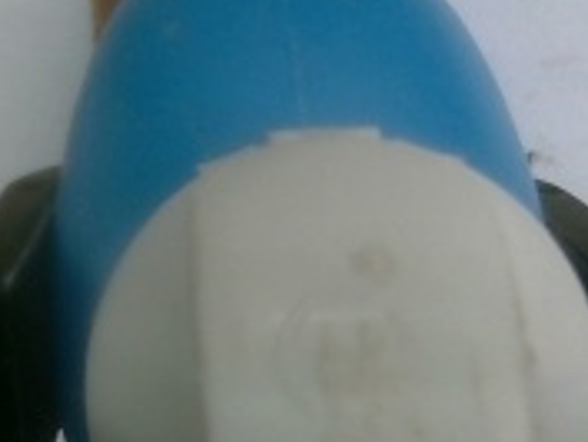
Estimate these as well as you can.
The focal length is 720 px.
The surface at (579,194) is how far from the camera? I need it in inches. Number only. 14.8
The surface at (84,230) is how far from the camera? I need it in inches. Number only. 3.1
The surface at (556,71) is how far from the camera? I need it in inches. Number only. 14.9
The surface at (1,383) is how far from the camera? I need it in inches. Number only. 2.9
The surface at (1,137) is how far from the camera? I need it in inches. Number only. 14.6
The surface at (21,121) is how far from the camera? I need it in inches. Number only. 14.6
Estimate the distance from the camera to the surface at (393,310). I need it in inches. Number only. 2.3
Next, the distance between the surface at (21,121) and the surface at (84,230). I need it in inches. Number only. 12.7
